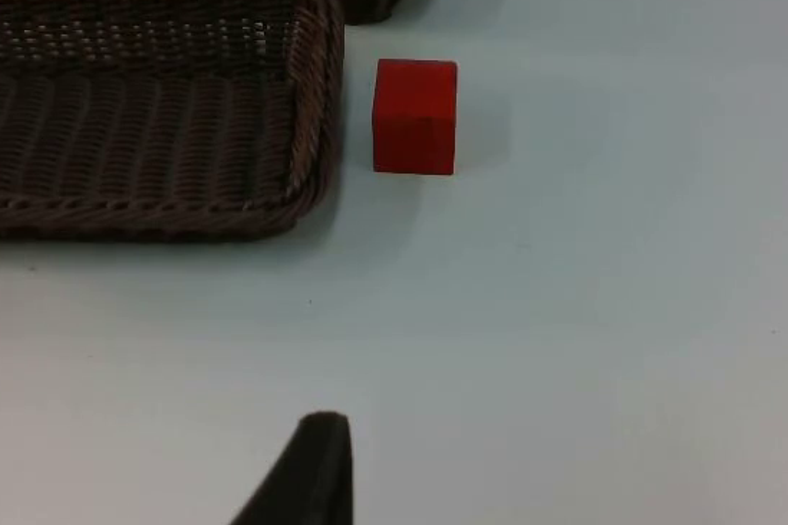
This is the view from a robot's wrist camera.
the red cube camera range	0.499 metres
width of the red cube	0.046 metres
